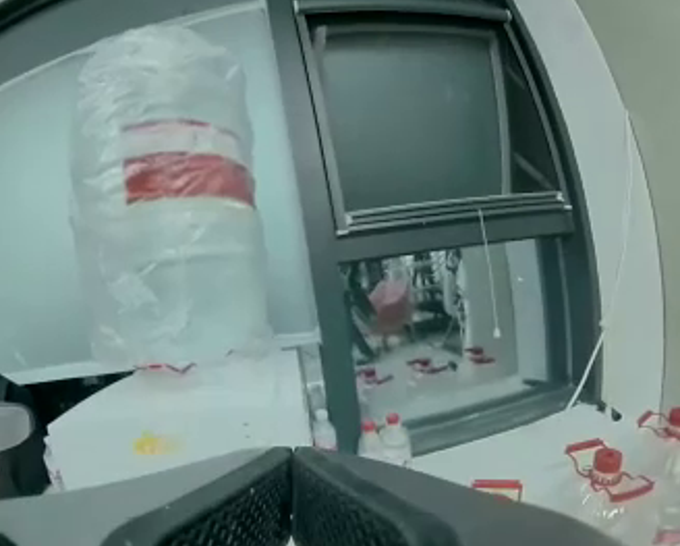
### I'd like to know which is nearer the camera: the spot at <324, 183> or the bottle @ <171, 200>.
When the spot at <324, 183> and the bottle @ <171, 200> are compared by distance to the camera, the closer is the bottle @ <171, 200>.

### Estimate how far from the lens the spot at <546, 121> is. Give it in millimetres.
Seen from the camera, the spot at <546, 121> lies at a depth of 1045 mm.

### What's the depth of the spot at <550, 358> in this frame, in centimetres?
The depth of the spot at <550, 358> is 120.1 cm.

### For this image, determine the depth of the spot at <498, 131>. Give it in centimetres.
The distance between the lens and the spot at <498, 131> is 117.6 cm.

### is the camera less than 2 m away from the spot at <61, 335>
Yes

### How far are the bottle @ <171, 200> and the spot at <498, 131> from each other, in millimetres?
Between the bottle @ <171, 200> and the spot at <498, 131>, the distance is 1295 mm.

